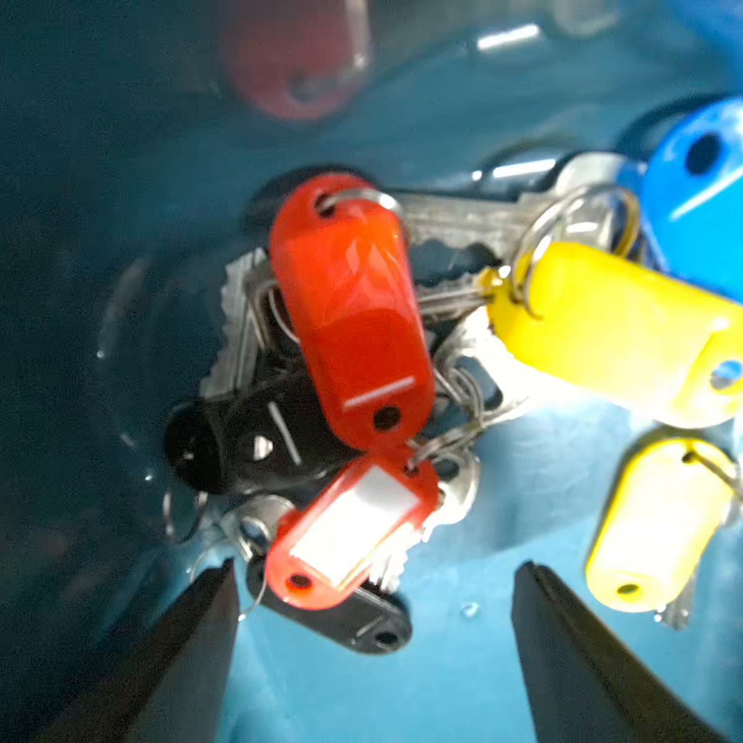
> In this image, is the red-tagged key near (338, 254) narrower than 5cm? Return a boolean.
true
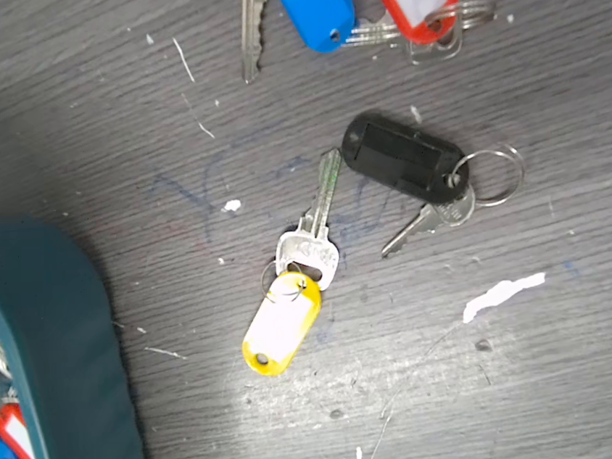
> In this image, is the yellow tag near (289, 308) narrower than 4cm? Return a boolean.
true
